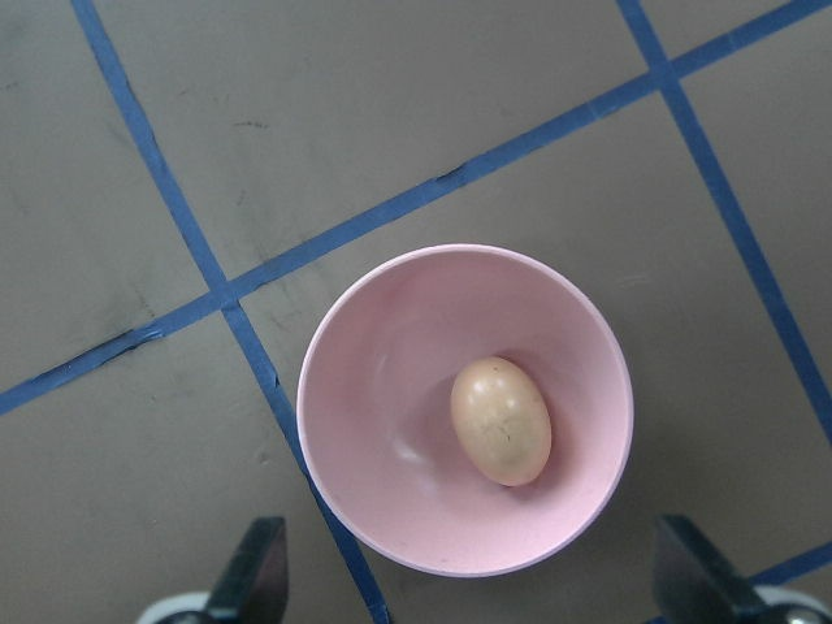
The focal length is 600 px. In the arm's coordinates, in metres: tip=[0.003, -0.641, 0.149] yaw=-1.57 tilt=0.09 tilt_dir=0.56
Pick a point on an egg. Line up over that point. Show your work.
Egg: pixel (501, 419)
Spot straight below the gripper: (459, 438)
Error right in the picture ≈ 0.018 m
Error up in the picture ≈ 0.009 m
Picture right, in the arm's axes = (cos(yaw), sin(yaw)) = (cos(-1.57), sin(-1.57)) = (0.001, -1.000)
Picture up, in the arm's axes = (-sin(yaw), cos(yaw)) = (1.000, 0.001)
Move = error right × picture right + error up × picture up = 0.018 × (0.001, -1.000) + 0.009 × (1.000, 0.001) = (0.009, -0.018) m
Target = tip + move = (0.003, -0.641) + (0.009, -0.018) = (0.012, -0.659) m
Distance to move = √(0.009² + (-0.018)²) = 0.02012 m
Lined up before moving (within 0.02 m)? 0.02012 ≥ 0.02, so no
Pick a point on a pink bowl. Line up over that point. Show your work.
Pink bowl: pixel (443, 306)
Spot straight below the gripper: (459, 438)
Error right in the picture ≈ -0.007 m
Error up in the picture ≈ 0.057 m
Picture right, in the arm's axes = (cos(yaw), sin(yaw)) = (cos(-1.57), sin(-1.57)) = (0.001, -1.000)
Picture up, in the arm's axes = (-sin(yaw), cos(yaw)) = (1.000, 0.001)
Move = error right × picture right + error up × picture up = -0.007 × (0.001, -1.000) + 0.057 × (1.000, 0.001) = (0.057, 0.007) m
Target = tip + move = (0.003, -0.641) + (0.057, 0.007) = (0.060, -0.634) m
Distance to move = √(0.057² + 0.007²) = 0.057 m
Lined up before moving (within 0.02 m)? 0.057 ≥ 0.02, so no
